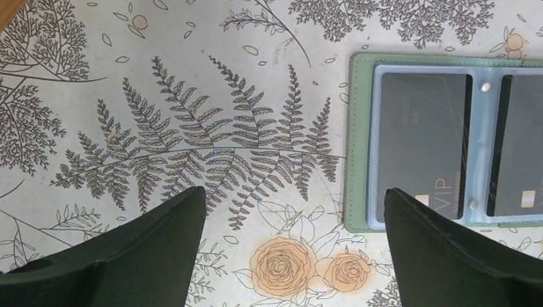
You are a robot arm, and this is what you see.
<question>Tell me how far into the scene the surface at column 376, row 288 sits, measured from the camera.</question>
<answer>0.236 metres</answer>
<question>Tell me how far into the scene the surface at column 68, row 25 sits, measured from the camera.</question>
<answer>0.199 metres</answer>
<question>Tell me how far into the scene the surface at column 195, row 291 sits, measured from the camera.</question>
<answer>0.231 metres</answer>
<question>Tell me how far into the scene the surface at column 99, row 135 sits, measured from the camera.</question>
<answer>0.210 metres</answer>
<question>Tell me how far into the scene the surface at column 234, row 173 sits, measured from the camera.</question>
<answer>0.218 metres</answer>
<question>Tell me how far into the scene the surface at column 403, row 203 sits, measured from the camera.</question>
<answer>0.124 metres</answer>
